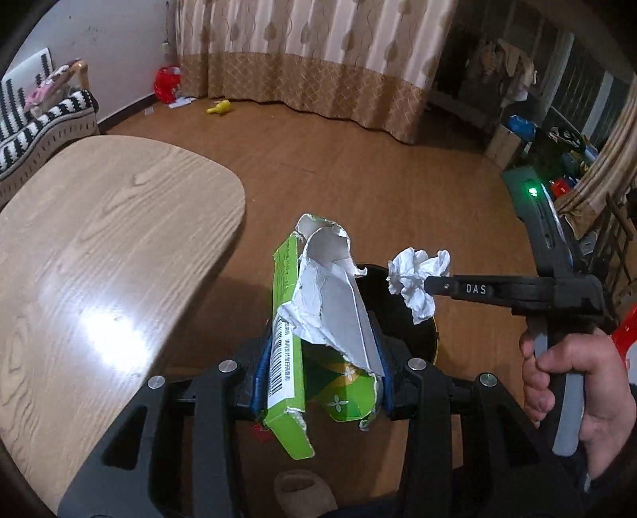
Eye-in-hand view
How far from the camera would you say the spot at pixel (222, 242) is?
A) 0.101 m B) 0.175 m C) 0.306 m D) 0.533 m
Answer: B
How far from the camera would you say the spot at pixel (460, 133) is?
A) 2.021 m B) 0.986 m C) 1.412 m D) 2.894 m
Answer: A
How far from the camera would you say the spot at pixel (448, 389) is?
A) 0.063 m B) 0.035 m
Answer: A
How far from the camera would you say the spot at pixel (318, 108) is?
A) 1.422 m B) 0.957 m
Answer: A
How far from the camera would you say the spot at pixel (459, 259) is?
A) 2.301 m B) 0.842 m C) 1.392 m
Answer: B
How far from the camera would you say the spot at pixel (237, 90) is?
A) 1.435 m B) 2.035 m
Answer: A
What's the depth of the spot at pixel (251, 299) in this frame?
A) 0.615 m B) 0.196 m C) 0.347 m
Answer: A
